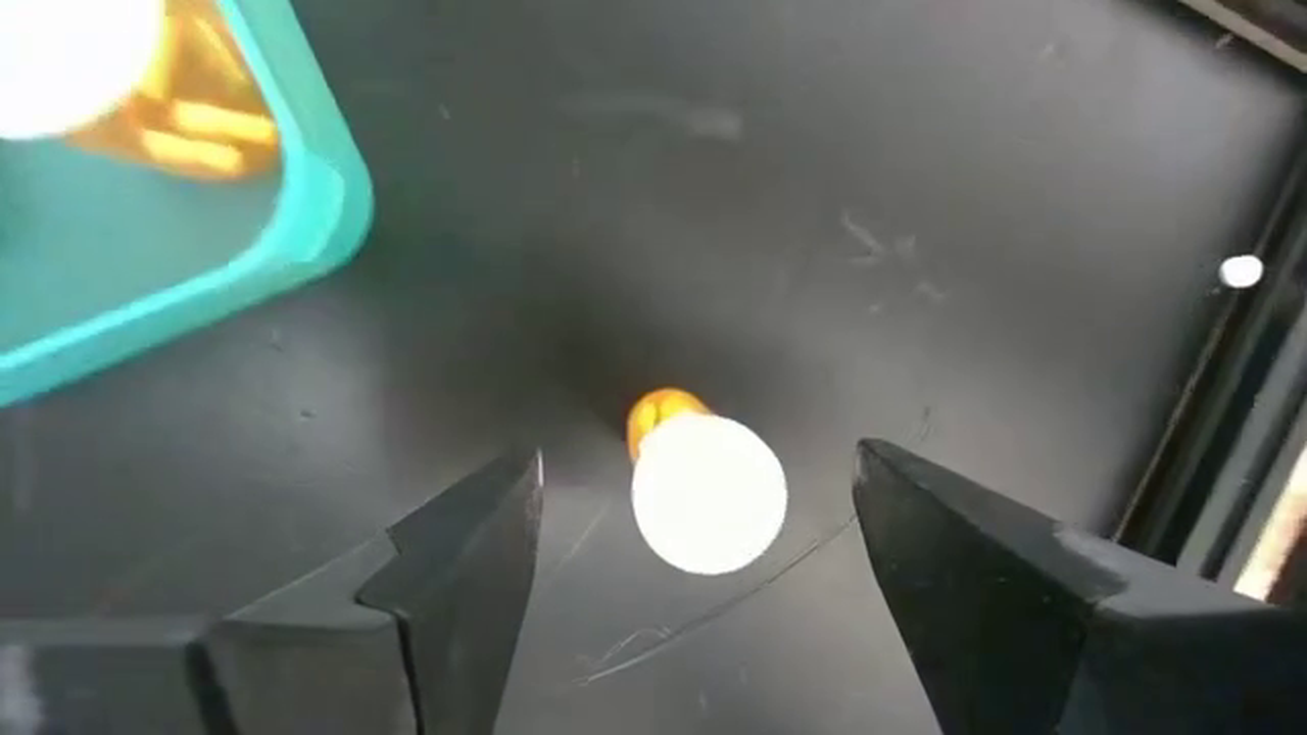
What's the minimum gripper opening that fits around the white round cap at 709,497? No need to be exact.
Around 1 inch
